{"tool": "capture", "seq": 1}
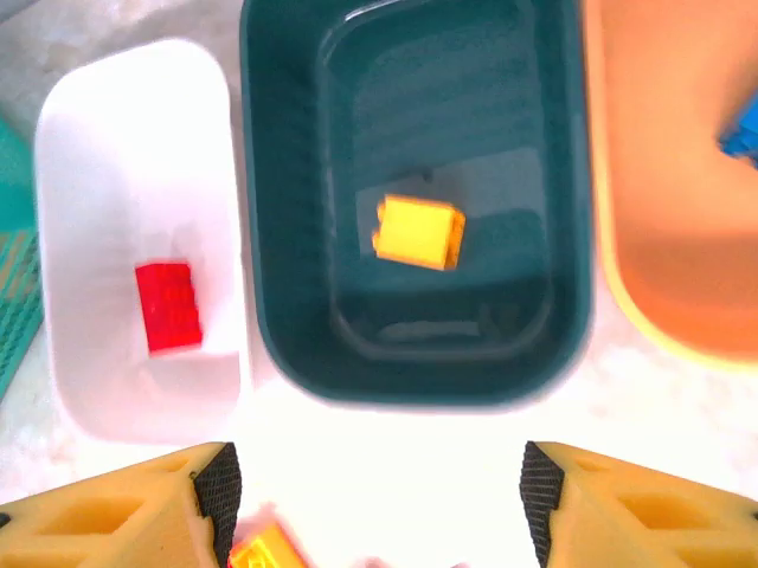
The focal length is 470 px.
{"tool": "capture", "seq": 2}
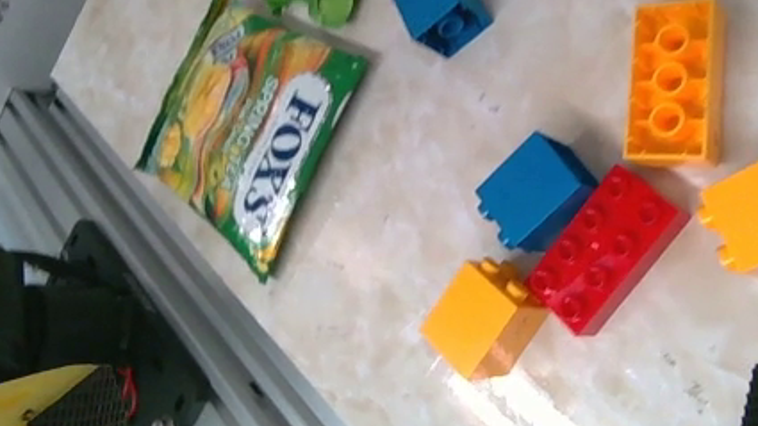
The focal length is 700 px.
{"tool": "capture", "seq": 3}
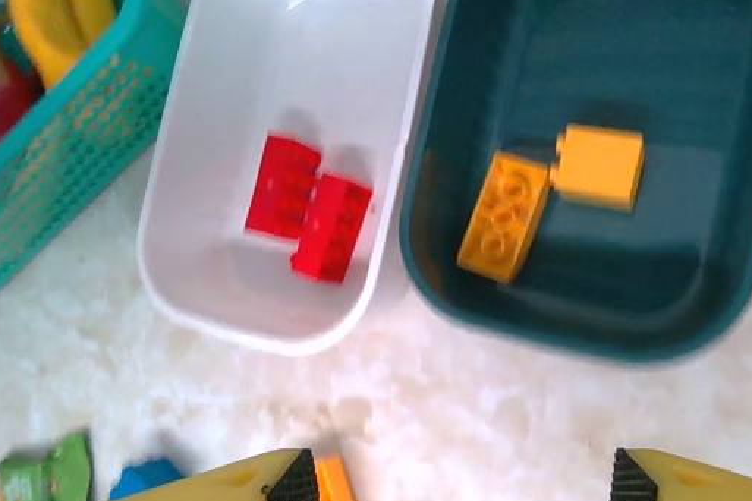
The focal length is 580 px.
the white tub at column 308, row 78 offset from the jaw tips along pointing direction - 0.336m
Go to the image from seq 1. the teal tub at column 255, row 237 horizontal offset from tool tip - 0.065m left
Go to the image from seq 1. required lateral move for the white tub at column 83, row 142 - left
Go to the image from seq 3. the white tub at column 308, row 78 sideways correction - 0.103m left
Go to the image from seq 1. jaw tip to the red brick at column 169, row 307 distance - 0.271m
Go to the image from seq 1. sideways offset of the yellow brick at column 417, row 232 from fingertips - 0.020m right
